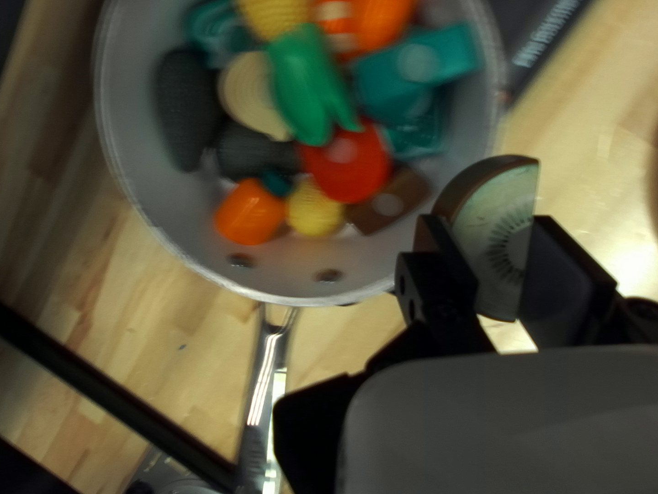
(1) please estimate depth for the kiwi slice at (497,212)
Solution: About 15.0 cm.
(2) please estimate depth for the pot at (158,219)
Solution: About 24.7 cm.
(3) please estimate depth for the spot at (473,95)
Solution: About 23.2 cm.
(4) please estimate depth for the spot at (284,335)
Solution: About 25.9 cm.
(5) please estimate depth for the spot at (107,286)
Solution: About 44.3 cm.
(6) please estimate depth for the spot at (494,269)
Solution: About 15.4 cm.
